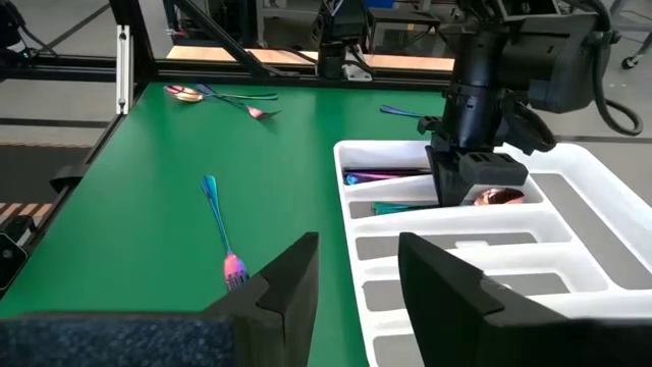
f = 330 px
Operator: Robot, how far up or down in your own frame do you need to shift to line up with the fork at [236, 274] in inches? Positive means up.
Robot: -6
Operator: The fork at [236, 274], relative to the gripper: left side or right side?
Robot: left
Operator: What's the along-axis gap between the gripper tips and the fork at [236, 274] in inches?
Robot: 7
